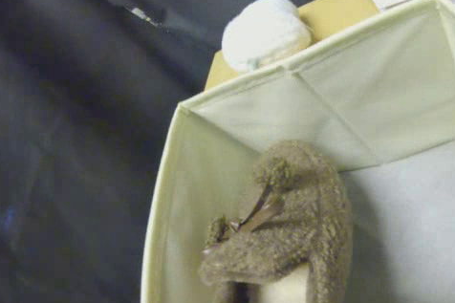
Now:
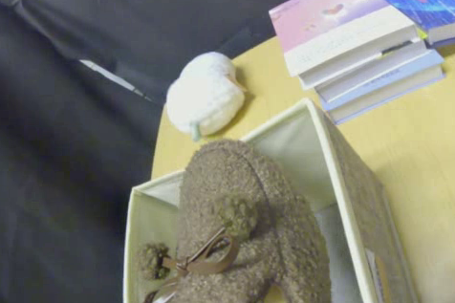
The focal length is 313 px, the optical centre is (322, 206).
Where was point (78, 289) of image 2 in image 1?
[97, 242]
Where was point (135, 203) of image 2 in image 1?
[178, 123]
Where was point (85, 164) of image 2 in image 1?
[122, 109]
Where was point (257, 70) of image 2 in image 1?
[322, 19]
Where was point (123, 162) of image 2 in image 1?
[165, 110]
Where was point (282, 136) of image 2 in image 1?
[394, 37]
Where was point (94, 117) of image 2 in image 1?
[137, 61]
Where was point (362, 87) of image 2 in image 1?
out of view
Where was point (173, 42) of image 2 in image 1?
out of view
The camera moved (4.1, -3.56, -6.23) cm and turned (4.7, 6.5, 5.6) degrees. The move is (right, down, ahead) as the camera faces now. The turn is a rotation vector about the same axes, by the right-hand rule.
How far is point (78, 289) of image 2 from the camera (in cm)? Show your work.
Match in image 1: (97, 242)
Lens distortion: too large to triangulate
Estimated depth ≈ 45.0 cm
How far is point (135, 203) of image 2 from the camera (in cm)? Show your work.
Match in image 1: (178, 123)
Lens distortion: too large to triangulate
Estimated depth ≈ 26.0 cm
